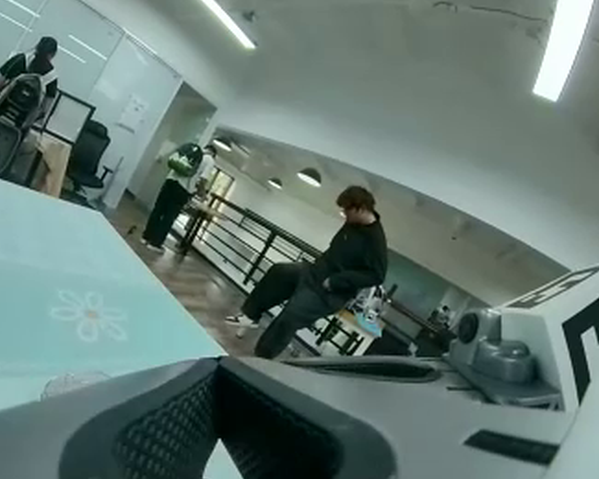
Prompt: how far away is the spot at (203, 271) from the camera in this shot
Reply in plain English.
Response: 360 centimetres from the camera.

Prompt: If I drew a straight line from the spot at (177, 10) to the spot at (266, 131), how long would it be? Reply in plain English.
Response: My estimate is 222 centimetres.

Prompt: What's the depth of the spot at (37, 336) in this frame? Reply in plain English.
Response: Around 28 centimetres.

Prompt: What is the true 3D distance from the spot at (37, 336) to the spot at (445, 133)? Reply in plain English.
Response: About 378 centimetres, straight-line.

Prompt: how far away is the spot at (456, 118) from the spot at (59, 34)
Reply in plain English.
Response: ~473 centimetres

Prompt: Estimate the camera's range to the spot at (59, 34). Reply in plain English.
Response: About 193 centimetres.

